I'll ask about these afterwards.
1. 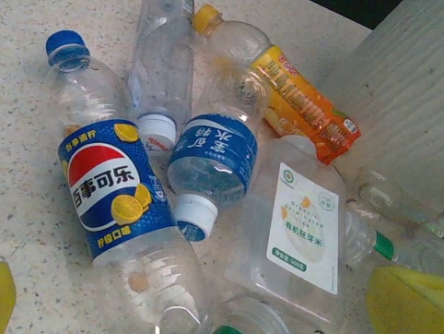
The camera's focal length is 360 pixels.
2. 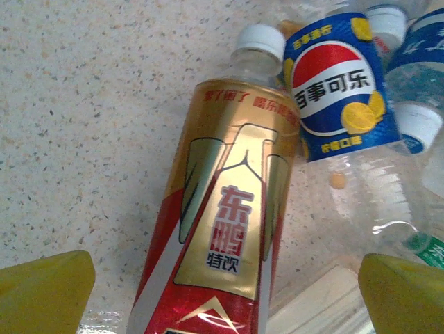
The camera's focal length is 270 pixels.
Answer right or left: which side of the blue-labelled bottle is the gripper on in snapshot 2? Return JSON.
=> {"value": "left"}
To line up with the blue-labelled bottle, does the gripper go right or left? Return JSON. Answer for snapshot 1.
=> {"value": "left"}
